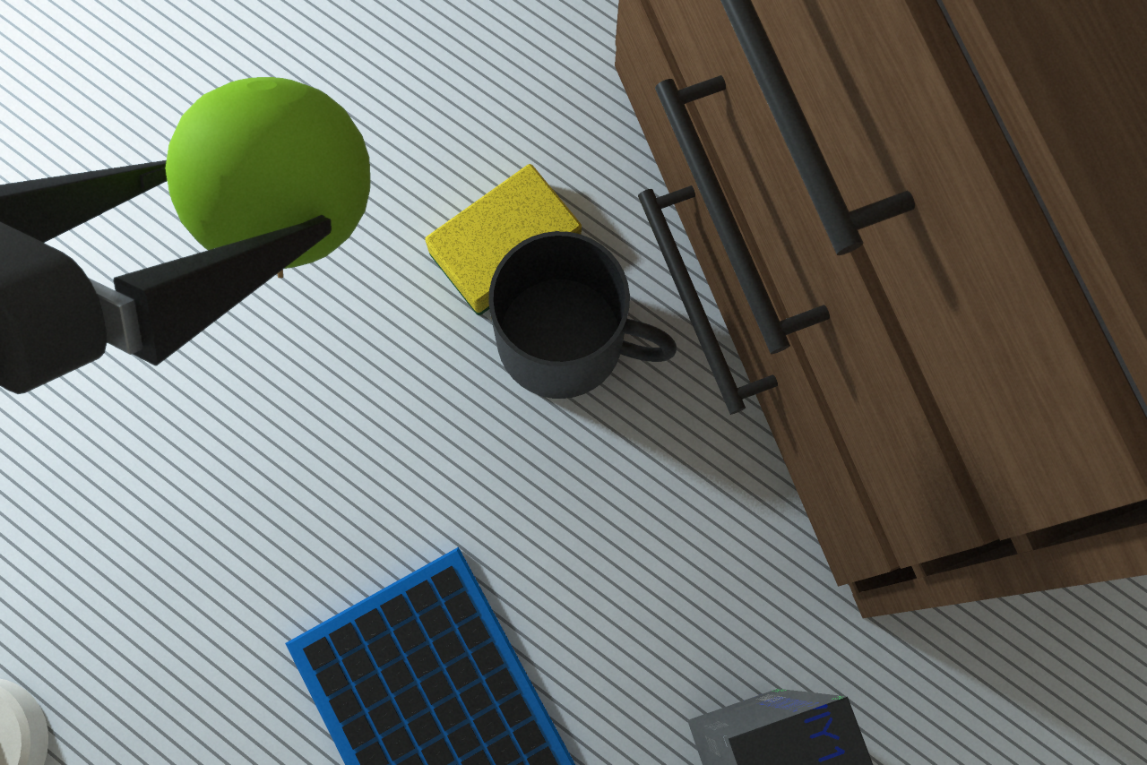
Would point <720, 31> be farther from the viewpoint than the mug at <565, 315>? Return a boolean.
false
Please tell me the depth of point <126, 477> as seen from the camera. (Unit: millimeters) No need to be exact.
824 mm
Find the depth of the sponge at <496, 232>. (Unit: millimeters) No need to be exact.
834 mm
